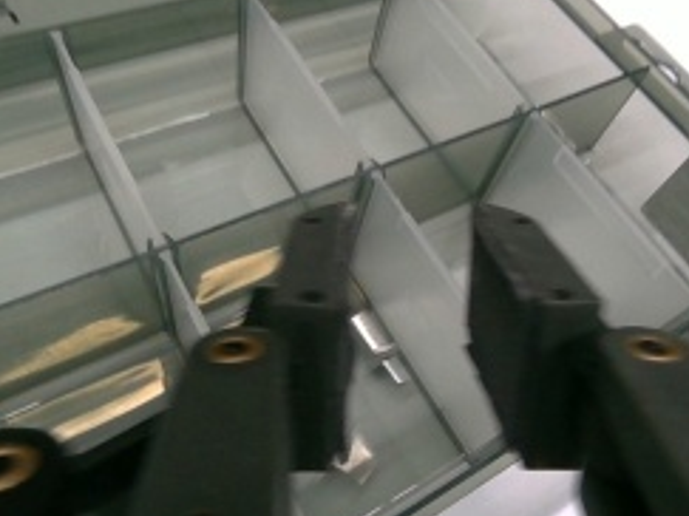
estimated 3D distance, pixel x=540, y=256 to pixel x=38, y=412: 0.11 metres
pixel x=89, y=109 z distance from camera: 0.13 metres
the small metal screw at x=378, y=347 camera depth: 0.16 metres
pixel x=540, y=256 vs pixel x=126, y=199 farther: pixel x=126, y=199
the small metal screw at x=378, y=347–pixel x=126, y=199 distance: 0.07 metres
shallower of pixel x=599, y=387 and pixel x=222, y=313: pixel x=599, y=387
